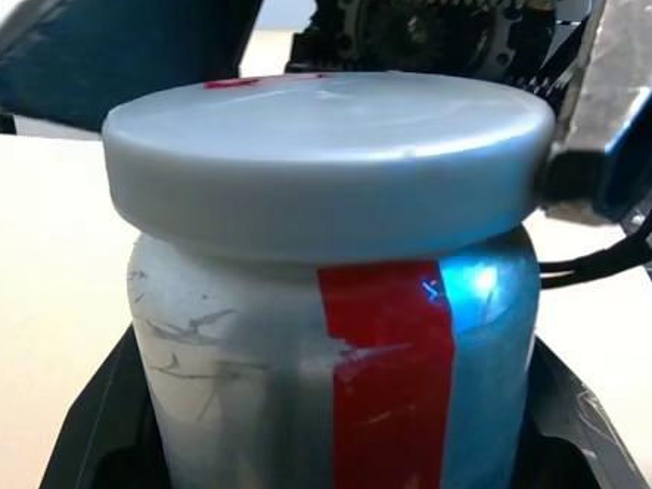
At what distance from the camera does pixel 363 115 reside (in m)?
0.086

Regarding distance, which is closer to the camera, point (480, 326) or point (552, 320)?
point (480, 326)

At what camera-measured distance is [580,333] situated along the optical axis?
37.6 cm

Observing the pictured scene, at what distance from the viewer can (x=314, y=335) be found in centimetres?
7.4

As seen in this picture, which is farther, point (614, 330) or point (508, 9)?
point (614, 330)

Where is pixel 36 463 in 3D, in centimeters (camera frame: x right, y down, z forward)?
(-12.4, 9.4, 23.5)

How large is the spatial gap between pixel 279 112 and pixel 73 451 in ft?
0.201

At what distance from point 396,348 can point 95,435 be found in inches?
1.99

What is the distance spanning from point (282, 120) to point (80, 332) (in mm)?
288

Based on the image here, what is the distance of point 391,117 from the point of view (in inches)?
3.37

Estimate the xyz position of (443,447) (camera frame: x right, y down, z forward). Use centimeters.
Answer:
(1.7, 2.9, 8.2)

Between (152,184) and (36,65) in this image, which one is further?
(36,65)

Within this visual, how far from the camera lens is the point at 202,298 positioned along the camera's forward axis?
7.7 centimetres

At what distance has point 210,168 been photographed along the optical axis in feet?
0.232

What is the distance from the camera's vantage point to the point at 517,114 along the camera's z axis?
0.086m

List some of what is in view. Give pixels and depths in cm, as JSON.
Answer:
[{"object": "silver-grey bottle", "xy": [319, 354], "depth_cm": 7.4}]

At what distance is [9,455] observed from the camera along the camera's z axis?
0.237 m

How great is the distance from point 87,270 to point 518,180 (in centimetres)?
37.3
